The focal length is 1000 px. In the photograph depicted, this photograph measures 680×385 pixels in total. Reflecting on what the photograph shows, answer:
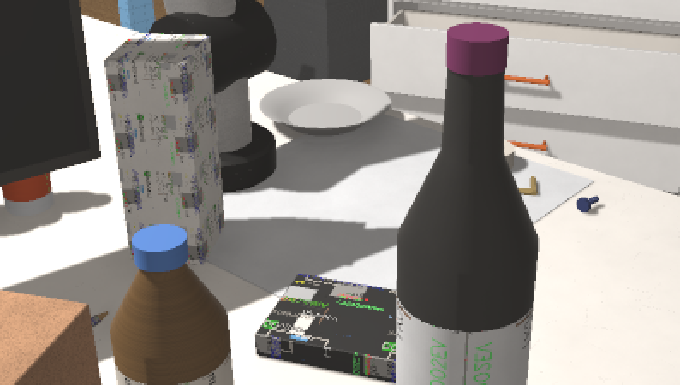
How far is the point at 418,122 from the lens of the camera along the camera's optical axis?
3.771 feet

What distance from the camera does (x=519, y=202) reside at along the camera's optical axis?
0.522m

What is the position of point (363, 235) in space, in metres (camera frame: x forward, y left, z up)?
(0.918, -0.022, -0.039)

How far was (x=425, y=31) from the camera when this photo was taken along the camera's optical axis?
2.095 meters

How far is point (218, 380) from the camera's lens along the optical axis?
56.9 centimetres

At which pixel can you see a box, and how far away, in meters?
[333,327], 0.753 meters

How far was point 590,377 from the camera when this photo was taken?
72.9cm

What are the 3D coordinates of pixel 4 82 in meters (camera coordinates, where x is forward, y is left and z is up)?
(0.806, 0.269, 0.088)

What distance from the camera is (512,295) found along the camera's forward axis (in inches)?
20.58

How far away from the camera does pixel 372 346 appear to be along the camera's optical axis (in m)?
0.731

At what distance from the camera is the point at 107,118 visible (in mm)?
1174

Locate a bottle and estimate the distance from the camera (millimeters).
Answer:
(465, 308), 520 millimeters
